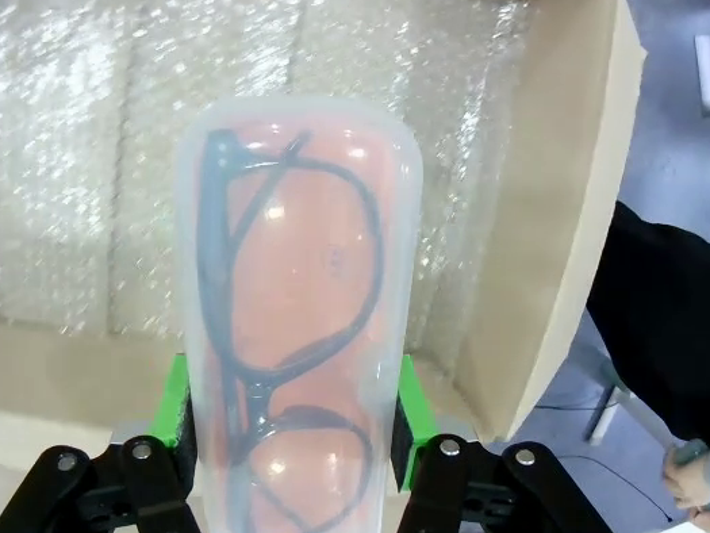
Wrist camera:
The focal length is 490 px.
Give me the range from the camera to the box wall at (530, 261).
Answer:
9.9 inches.
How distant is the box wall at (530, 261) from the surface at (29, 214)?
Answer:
11.6 inches.
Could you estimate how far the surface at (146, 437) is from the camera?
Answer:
3.9 inches.
